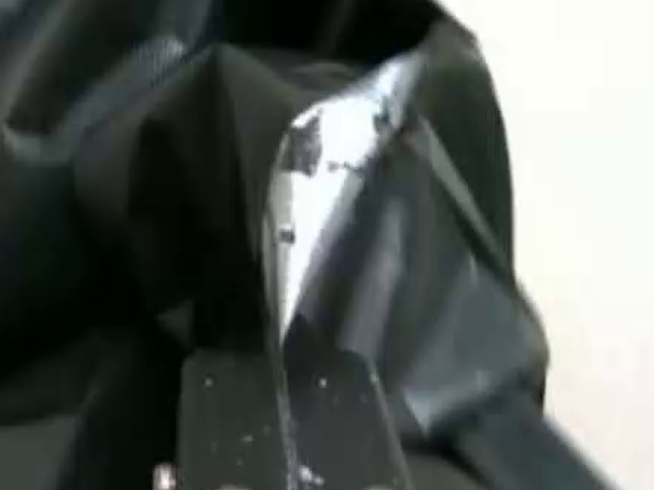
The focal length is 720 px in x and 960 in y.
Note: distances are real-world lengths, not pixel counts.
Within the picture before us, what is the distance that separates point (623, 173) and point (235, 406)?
0.469m

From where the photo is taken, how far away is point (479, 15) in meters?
0.424

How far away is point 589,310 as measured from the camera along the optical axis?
53.5cm

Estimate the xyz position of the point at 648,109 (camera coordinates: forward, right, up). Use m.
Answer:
(0.550, 0.216, 0.067)

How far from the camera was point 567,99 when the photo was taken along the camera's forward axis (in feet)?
1.597

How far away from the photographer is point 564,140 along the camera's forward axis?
491mm

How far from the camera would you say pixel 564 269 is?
0.509 meters

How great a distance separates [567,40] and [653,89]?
0.343 ft

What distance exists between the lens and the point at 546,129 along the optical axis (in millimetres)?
477

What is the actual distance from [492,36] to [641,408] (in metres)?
0.288

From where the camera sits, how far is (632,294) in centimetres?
57.0

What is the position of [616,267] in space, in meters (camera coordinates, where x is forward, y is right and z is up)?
(0.551, 0.199, -0.014)

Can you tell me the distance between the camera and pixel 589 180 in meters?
0.514

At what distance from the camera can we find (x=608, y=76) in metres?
0.512

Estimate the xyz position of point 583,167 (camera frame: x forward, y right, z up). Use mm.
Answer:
(508, 162, 35)
